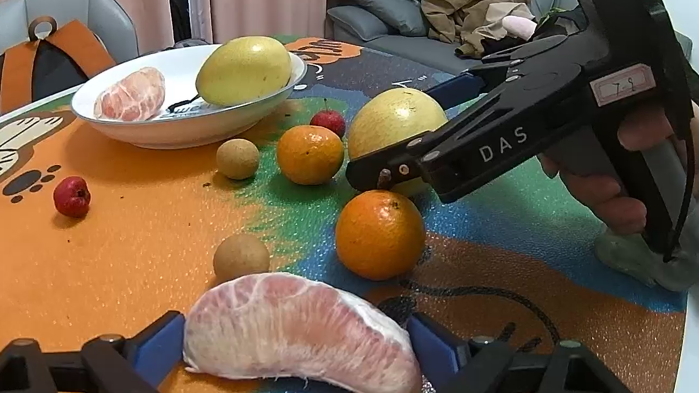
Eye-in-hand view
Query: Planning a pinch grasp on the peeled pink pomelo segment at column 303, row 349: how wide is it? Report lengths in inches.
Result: The real-world width of the peeled pink pomelo segment at column 303, row 349 is close to 1.4 in.
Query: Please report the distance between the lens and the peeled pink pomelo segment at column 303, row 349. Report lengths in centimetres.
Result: From the viewpoint of this photo, the peeled pink pomelo segment at column 303, row 349 is 13.0 cm away.
